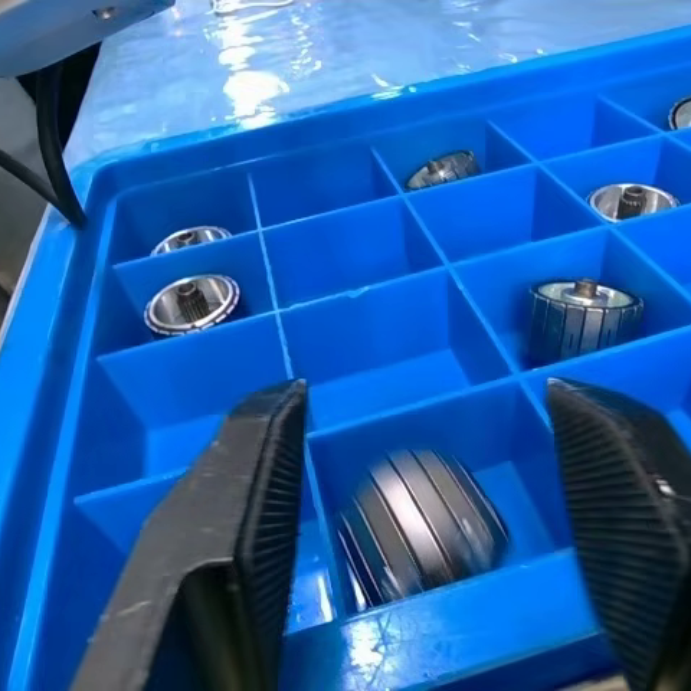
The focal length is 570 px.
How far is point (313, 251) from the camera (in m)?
0.196
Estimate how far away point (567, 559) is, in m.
0.095
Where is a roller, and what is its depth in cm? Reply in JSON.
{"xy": [421, 527], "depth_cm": 11.8}
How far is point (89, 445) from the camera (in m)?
0.136
